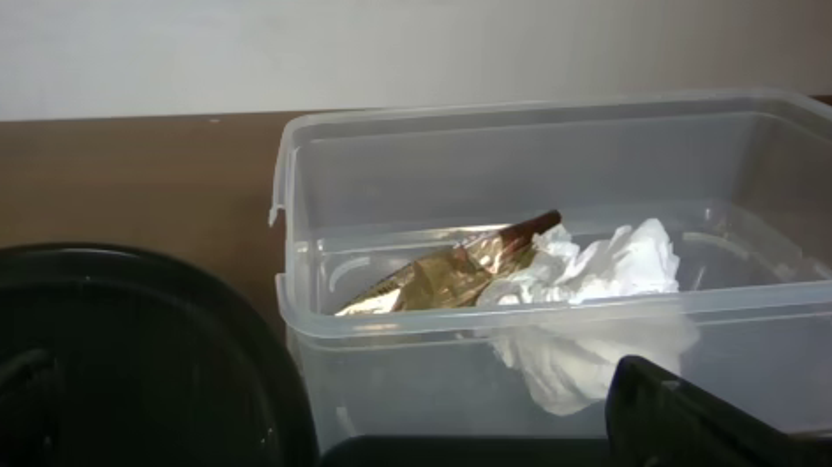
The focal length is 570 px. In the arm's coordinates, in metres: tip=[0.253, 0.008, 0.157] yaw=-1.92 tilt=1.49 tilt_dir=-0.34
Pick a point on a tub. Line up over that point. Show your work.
Tub: pixel (568, 318)
Where the gripper would land: below the image
Error right in the image: about 0.079 m
Error up in the image: about 0.084 m
Image right, in the arm's axes = (cos(yaw), sin(yaw)) = (cos(-1.92), sin(-1.92)) = (-0.342, -0.940)
Image up, in the arm's axes = (-sin(yaw), cos(yaw)) = (0.940, -0.342)
Move = error right * image right + error up * image up = 0.079 * (-0.342, -0.940) + 0.084 * (0.940, -0.342) = (0.052, -0.103) m
New position = tip + move = (0.253, 0.008) + (0.052, -0.103) = (0.305, -0.095) m
Distance to move = sqrt(0.052^2 + (-0.103)^2) = 0.115 m
Lined up already (within 0.02 m)? 0.115 >= 0.02, so no
